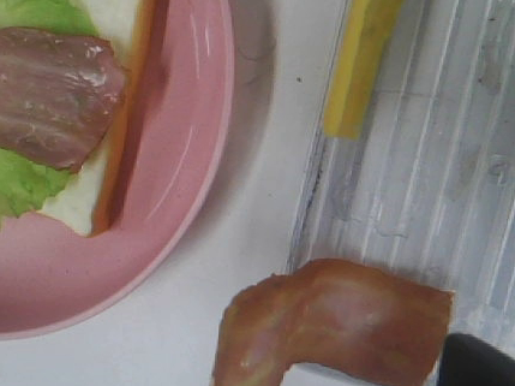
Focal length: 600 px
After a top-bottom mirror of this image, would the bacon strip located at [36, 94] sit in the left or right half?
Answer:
left
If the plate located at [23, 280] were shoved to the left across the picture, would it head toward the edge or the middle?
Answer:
the edge
